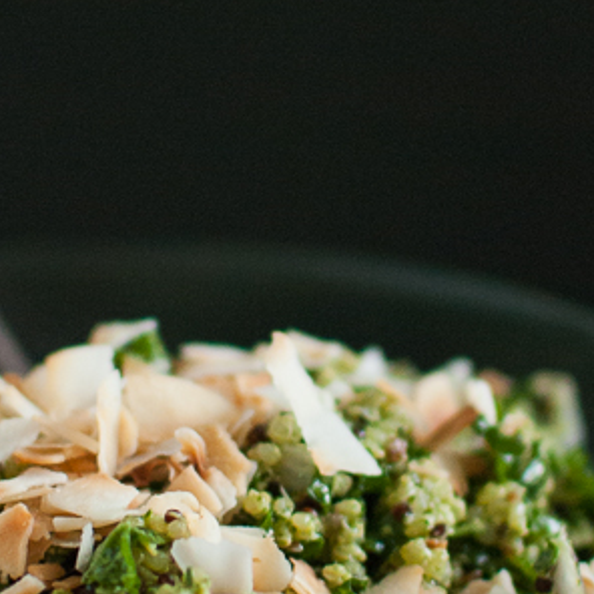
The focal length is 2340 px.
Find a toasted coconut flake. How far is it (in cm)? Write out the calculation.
Location: (316, 414)
Edges: (271, 338), (358, 476)
Span in the image = sqrt((358 - 271)^2 + (476 - 338)^2) = 163 px
True span: about 2.6 cm
Depth = focal length * true span / span in the image = 2340 * 2.6 / 163 = 37.3 cm
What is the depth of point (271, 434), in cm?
37.3
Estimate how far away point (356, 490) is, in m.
0.370
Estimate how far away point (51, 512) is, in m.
0.349
